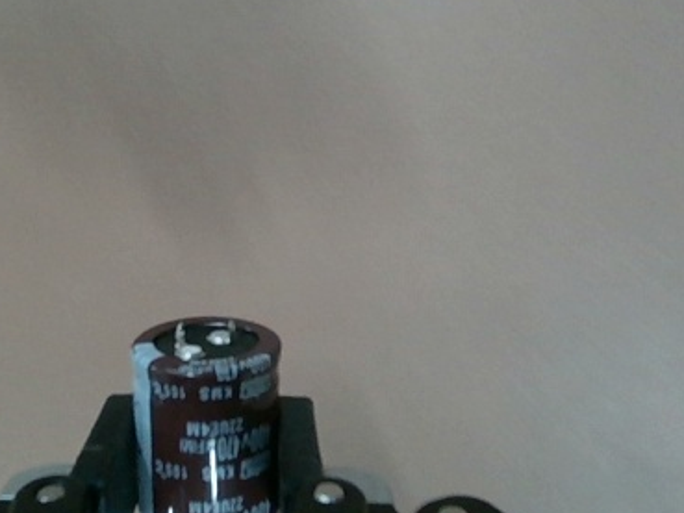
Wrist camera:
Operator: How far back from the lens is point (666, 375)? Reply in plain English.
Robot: I'd say 250 mm.
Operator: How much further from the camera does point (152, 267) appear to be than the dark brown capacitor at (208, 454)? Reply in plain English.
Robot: Point (152, 267) sits 133 mm further back.
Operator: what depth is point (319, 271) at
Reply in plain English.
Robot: It's roughly 259 mm from the lens.
